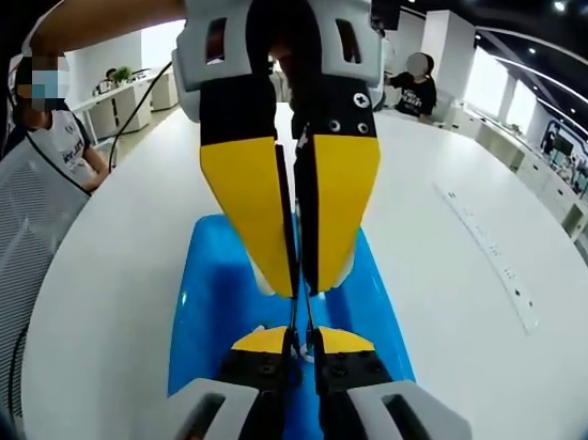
Q: How far away does the spot at pixel 240,293 sit from the point where this was shot in inches? Answer in JSON.
A: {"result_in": 6.7}
Q: How much distance separates the camera from the spot at pixel 409,105 in inches? Answer in JSON.
A: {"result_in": 65.3}
Q: Range to the spot at pixel 152,94 in inches? Answer in JSON.
A: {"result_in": 110.5}
Q: Give the depth of the spot at pixel 345,228 relative to the camera. Use inches. Answer in JSON.
A: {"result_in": 2.6}
Q: Depth estimate for the spot at pixel 464,95, please. Use inches. Answer in JSON.
A: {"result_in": 106.4}
